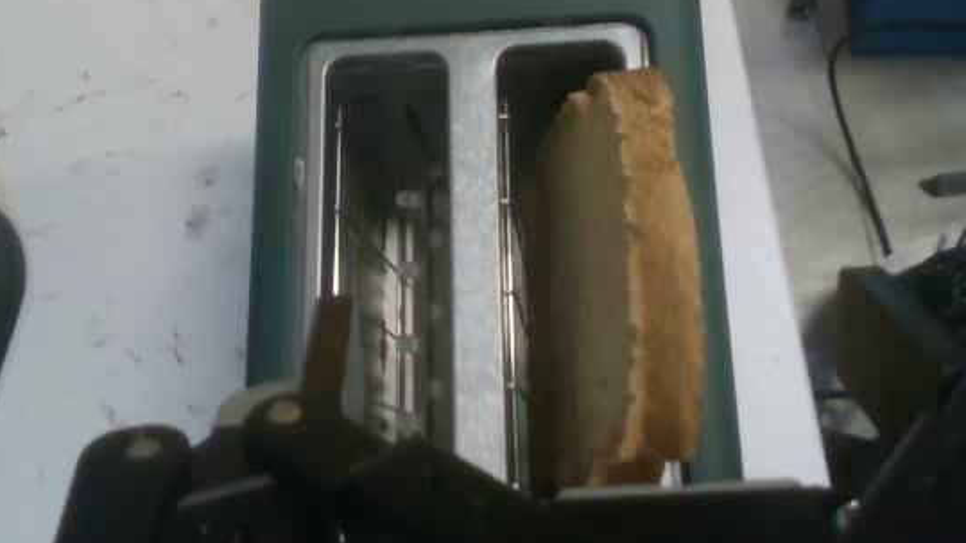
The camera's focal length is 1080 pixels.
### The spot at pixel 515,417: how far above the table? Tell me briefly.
It's 15.6cm up.

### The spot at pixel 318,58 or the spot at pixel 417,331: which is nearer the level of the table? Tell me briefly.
It's the spot at pixel 417,331.

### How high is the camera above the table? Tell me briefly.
It's 43.8cm up.

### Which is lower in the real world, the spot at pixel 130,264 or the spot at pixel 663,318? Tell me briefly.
The spot at pixel 130,264 is lower.

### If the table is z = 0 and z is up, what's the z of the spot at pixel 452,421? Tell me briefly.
It's 15.9cm up.

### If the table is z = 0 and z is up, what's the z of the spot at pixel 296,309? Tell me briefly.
Its height is 15.8cm.

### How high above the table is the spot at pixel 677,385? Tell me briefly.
Its height is 20.2cm.

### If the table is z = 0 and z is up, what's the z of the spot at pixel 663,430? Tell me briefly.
Its height is 19.8cm.

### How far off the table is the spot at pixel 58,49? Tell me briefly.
It's 0.0cm up.

